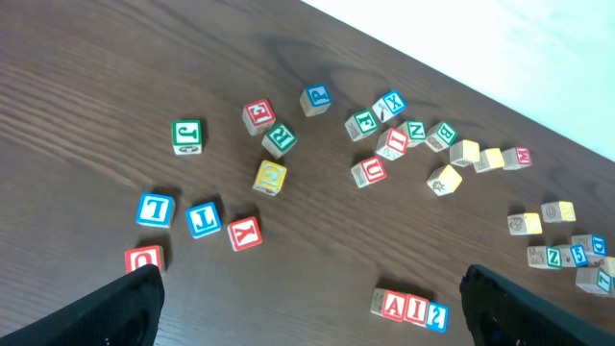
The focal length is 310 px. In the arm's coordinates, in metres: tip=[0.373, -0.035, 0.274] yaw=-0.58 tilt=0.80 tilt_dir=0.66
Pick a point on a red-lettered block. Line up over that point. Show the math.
Red-lettered block: pixel (244, 231)
Going straight down, the gripper lands at: (229, 271)
Offset right in the picture: about 0.011 m
Offset up in the picture: about 0.042 m
Picture right, in the arm's axes = (cos(yaw), sin(yaw)) = (cos(-0.58), sin(-0.58)) = (0.836, -0.548)
Picture up, in the arm's axes = (-sin(yaw), cos(yaw)) = (0.548, 0.836)
Move = offset right * picture right + offset up * picture up = 0.011 * (0.836, -0.548) + 0.042 * (0.548, 0.836) = (0.032, 0.029) m
Target = tip + move = (0.373, -0.035) + (0.032, 0.029) = (0.405, -0.006) m
Length of the move = sqrt(0.032^2 + 0.029^2) = 0.043 m
Already lined up (within 0.02 m)? 0.043 >= 0.02, so no
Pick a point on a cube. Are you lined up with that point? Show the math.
Cube: pixel (272, 171)
Going straight down, the gripper lands at: (229, 271)
Offset right in the picture: about 0.037 m
Offset up in the picture: about 0.111 m
Picture right, in the arm's axes = (cos(yaw), sin(yaw)) = (cos(-0.58), sin(-0.58)) = (0.836, -0.548)
Picture up, in the arm's axes = (-sin(yaw), cos(yaw)) = (0.548, 0.836)
Move = offset right * picture right + offset up * picture up = 0.037 * (0.836, -0.548) + 0.111 * (0.548, 0.836) = (0.092, 0.073) m
Target = tip + move = (0.373, -0.035) + (0.092, 0.073) = (0.465, 0.038) m
Length of the move = sqrt(0.092^2 + 0.073^2) = 0.117 m
Lined up (within 0.02 m)? 0.117 >= 0.02, so no
